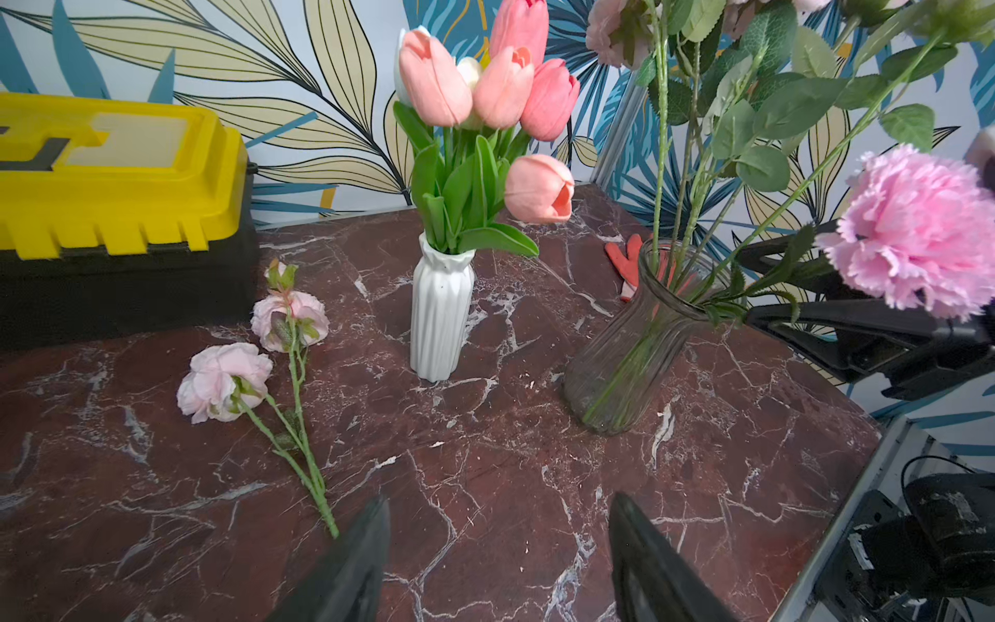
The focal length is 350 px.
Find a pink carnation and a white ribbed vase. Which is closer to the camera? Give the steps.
Pink carnation: at (882, 260), depth ≈ 17.8 cm
White ribbed vase: at (443, 273), depth ≈ 32.1 cm
Compare the depths: 17.8 < 32.1
Closer: pink carnation
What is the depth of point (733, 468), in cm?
44.6
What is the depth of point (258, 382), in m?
0.358
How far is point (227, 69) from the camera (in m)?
0.431
